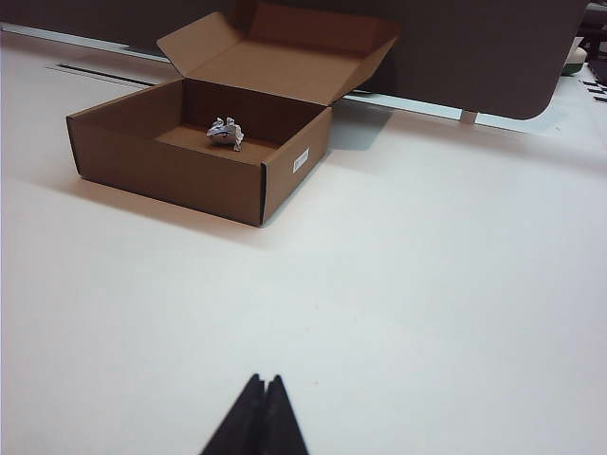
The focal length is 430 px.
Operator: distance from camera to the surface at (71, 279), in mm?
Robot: 314
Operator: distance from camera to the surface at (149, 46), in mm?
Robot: 825
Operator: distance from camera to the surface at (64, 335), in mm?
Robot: 272
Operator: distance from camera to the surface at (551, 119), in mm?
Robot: 731
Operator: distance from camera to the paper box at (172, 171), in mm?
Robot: 388
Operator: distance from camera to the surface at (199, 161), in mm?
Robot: 372
